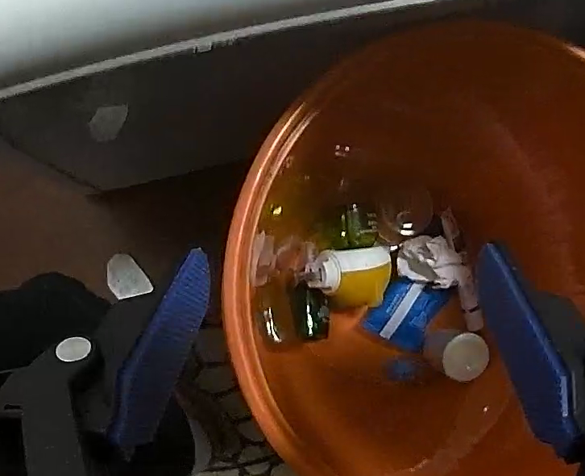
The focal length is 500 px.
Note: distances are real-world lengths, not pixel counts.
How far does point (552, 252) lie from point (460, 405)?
13.5 centimetres

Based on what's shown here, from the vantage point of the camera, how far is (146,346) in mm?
85

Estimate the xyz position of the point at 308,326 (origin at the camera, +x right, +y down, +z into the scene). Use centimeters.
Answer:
(1.2, 7.3, 40.4)

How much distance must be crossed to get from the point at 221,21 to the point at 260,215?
86 millimetres

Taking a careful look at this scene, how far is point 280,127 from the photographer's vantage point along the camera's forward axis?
198mm

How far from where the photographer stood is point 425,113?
0.918ft

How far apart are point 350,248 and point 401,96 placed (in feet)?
0.594

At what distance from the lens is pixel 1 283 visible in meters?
0.457

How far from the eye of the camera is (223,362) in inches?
17.53

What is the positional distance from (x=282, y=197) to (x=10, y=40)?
0.132 meters

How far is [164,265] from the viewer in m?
0.459

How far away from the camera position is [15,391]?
74 millimetres

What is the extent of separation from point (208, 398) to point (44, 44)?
37.8 centimetres

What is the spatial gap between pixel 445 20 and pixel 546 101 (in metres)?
0.086

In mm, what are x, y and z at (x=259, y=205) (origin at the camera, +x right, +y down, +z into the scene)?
(-13, -13, 195)

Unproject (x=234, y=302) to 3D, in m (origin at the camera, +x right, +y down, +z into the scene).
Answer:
(-0.022, 0.025, 0.188)

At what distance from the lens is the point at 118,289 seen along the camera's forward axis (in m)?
0.457

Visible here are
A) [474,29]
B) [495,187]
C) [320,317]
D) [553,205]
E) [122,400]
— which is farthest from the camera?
[320,317]

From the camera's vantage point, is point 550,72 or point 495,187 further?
point 495,187

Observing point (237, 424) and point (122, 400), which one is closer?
point (122, 400)

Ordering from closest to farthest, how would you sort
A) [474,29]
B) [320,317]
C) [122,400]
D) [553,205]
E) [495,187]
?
[122,400], [474,29], [553,205], [495,187], [320,317]

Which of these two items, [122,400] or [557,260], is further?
[557,260]

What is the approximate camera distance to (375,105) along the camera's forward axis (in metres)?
0.252
